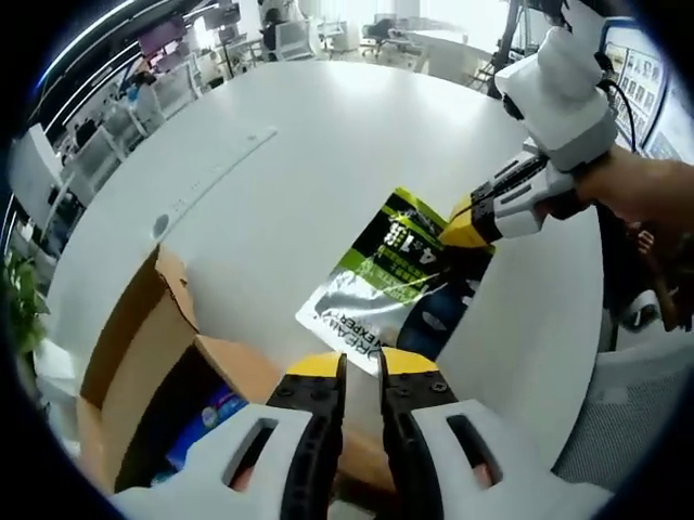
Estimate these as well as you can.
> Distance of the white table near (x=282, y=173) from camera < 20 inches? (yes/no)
yes
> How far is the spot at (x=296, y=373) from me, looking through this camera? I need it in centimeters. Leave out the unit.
8.5
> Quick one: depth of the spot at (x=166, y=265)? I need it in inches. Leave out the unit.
4.9
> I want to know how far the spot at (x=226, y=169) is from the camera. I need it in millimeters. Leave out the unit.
295
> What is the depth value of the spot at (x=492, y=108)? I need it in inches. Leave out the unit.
15.1
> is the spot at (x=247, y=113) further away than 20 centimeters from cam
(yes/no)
yes
